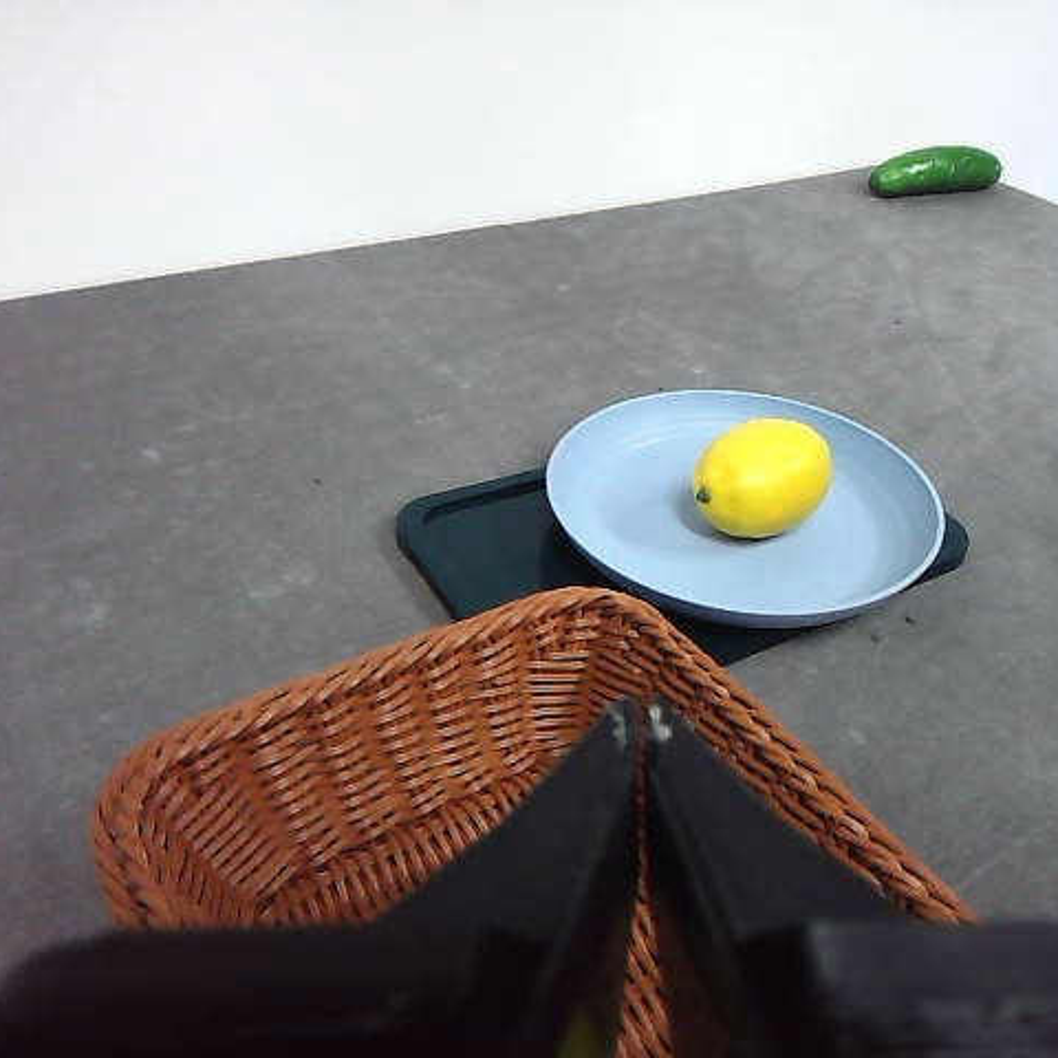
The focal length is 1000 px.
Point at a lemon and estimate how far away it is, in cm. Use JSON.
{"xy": [761, 477], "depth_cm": 49.2}
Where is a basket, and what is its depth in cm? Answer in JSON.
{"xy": [362, 772], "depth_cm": 34.3}
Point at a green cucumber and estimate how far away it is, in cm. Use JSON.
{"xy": [933, 168], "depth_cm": 99.3}
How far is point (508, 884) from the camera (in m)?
0.084
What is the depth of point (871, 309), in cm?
78.1
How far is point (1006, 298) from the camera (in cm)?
82.3
